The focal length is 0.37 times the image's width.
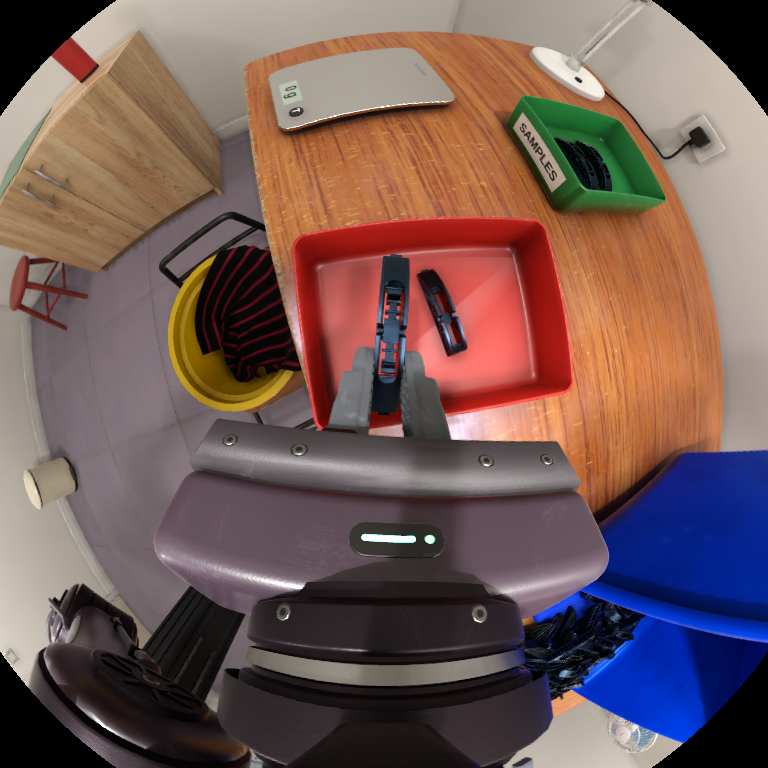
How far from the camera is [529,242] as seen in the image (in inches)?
8.50

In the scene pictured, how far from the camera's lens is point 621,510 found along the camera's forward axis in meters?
0.24

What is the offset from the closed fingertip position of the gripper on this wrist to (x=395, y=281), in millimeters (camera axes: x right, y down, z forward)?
(5, -47, -8)

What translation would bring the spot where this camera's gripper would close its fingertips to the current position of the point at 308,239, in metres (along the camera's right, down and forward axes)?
(-0.059, -0.098, 0.027)

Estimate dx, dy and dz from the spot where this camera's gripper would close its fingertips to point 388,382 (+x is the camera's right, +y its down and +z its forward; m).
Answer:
(0.000, 0.011, -0.002)

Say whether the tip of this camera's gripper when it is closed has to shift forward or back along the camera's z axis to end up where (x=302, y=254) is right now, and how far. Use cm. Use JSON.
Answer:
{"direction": "forward", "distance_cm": 4.0}

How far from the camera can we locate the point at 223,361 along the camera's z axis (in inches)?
28.91

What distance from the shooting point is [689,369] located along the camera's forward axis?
0.27 m

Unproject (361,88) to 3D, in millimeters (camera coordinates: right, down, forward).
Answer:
(-27, -361, 207)

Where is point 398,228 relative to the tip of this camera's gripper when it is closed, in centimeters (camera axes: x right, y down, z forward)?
(0.9, -10.9, 3.2)

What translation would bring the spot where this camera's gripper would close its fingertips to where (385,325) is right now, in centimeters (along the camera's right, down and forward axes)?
(-0.1, -1.9, -1.6)

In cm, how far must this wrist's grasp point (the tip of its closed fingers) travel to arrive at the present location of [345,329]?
9.7

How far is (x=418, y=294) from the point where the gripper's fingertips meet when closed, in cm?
11.1

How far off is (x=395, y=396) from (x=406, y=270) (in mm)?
72

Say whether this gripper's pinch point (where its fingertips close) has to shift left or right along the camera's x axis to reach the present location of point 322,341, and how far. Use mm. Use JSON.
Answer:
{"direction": "left", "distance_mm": 57}

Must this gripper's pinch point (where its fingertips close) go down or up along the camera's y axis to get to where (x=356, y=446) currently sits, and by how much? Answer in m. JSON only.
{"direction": "down", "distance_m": 0.028}

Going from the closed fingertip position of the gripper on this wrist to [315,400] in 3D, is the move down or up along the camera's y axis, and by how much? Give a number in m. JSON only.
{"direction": "down", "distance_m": 0.023}

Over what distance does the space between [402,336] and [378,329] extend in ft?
0.05

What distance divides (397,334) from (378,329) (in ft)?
0.04

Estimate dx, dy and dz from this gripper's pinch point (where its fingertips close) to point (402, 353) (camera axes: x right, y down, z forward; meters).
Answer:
(0.008, -0.004, -0.016)
